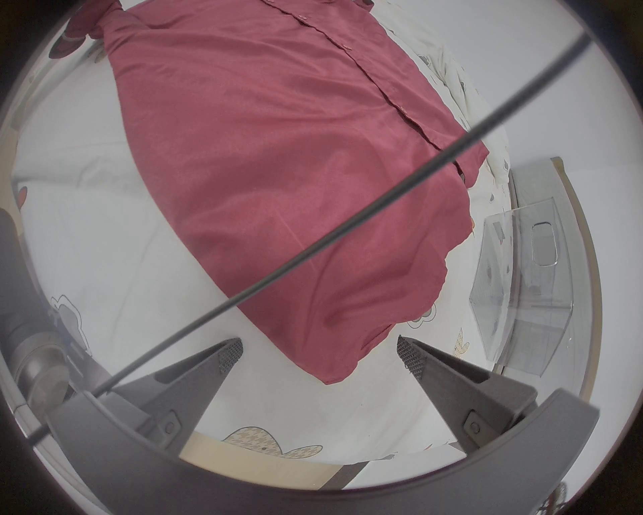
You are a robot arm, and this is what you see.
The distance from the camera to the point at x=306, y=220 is 8 cm.
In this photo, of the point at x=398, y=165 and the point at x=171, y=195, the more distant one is the point at x=398, y=165.
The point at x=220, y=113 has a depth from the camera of 7 cm.
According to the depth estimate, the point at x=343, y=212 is 9 cm from the camera.
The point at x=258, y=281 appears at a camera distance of 7 cm.
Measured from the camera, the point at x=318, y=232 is 8 cm away.
